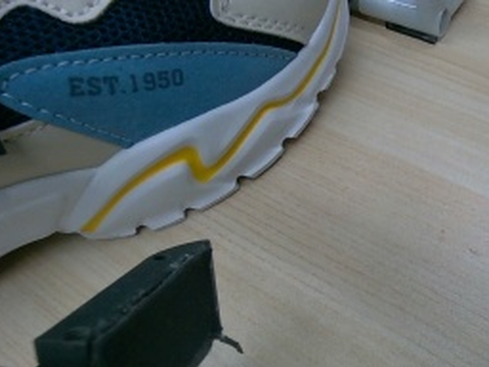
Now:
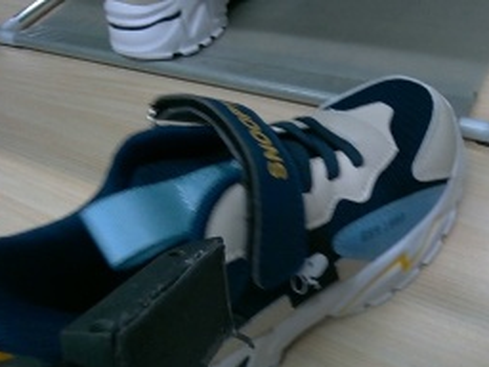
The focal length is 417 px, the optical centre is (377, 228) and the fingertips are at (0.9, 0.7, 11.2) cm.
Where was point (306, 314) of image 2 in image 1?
out of view
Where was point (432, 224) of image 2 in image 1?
[258, 112]
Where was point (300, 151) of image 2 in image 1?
out of view
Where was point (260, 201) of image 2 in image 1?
out of view
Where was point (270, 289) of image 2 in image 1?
out of view
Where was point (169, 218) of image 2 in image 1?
out of view
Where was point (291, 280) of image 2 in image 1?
out of view
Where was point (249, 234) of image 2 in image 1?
out of view
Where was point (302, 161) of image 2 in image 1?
out of view
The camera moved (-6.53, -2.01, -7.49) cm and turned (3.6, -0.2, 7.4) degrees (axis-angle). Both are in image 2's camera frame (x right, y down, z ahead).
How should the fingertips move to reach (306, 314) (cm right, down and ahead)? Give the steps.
In image 1: out of view, so can't triangulate
Depth by eye ≈ 17.8 cm
Right of the camera = (x - centre x) * depth / focal length = (306 - 377) * 17.8 / 417 = -3.0 cm
Down from the camera = (y - centre y) * depth / focal length = (314 - 228) * 17.8 / 417 = 3.7 cm
Offset = (right, down, depth) - fingertips = (-3.0, 3.7, 17.8) - (0.9, 0.7, 11.2) = (-3.9, 3.0, 6.6) cm
Would closing now pinch that exact spot? no
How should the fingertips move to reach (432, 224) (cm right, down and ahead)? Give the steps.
In image 1: (258, 112)
Lens distortion: small
Without the rotation = (258, 112) rotated by (-3.6, 0.2, -7.4) degrees = (249, 156)
Shift in x = 249 - 432 = -183 px
Pixels from centre = 249 - 377 = -128 px
Depth = (focal length * move right - pixels from centre * move ahead) / shift = (417 * (-6.53) - (-128) * (-7.49)) / (-183) = (-2723.01 - 958.72) / (-183) = -3681.73 / (-183) = 20.1 cm
Right of the camera = (x - centre x) * depth / focal length = (432 - 377) * 20.1 / 417 = 2.7 cm
Down from the camera = (y - centre y) * depth / focal length = (224 - 228) * 20.1 / 417 = -0.2 cm
Offset = (right, down, depth) - fingertips = (2.7, -0.2, 20.1) - (0.9, 0.7, 11.2) = (1.8, -0.9, 8.9) cm
Would closing now pinch that exact spot? no
